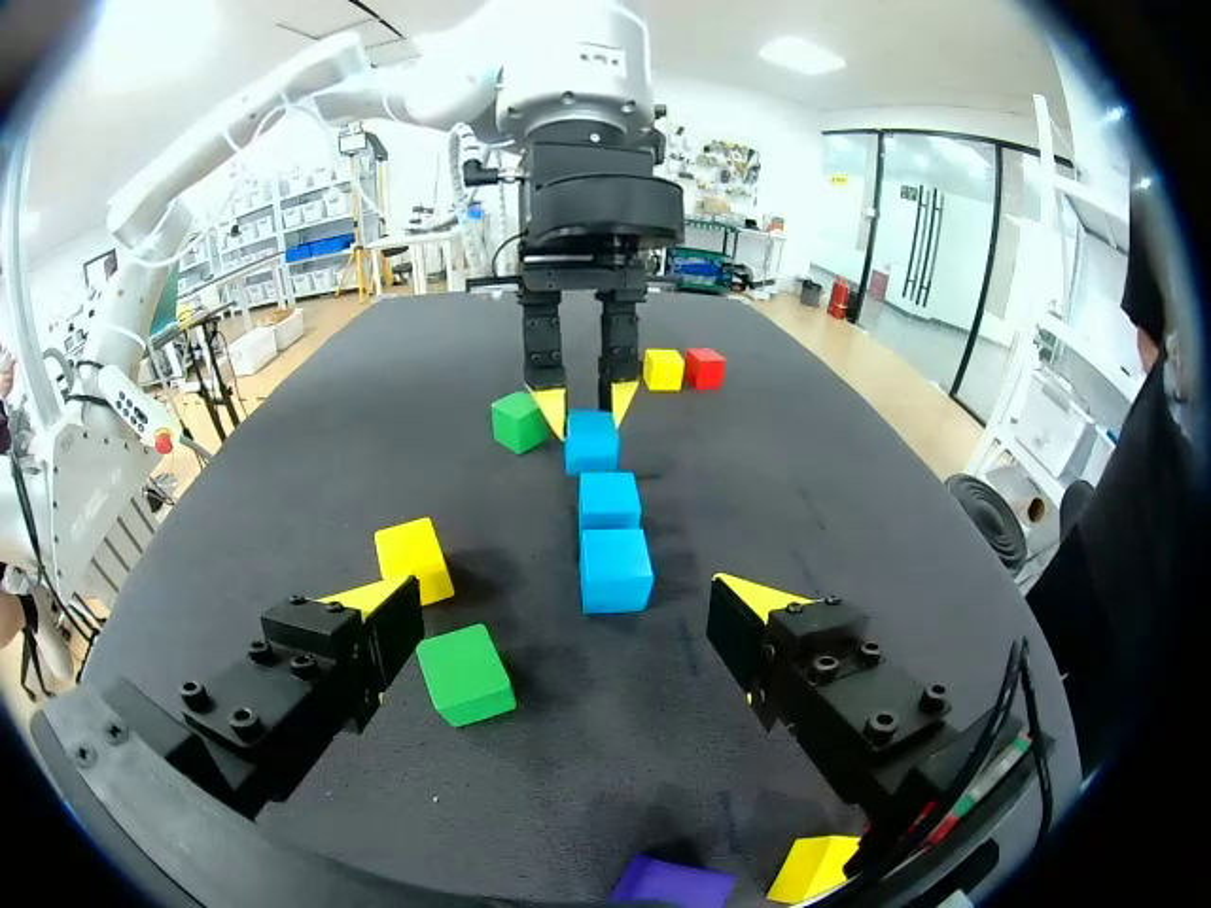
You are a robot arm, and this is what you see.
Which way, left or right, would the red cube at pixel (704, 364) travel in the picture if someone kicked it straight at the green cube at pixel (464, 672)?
left
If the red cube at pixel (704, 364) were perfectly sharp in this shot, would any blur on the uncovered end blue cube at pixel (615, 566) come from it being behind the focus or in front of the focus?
in front of the focus
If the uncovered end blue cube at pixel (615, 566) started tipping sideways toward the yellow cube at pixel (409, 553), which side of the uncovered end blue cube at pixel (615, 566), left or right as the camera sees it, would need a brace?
left
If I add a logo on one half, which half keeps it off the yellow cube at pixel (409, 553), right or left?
right
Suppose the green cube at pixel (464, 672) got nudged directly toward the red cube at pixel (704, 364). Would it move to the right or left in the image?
right
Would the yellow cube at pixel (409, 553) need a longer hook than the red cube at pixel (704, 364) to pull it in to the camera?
no
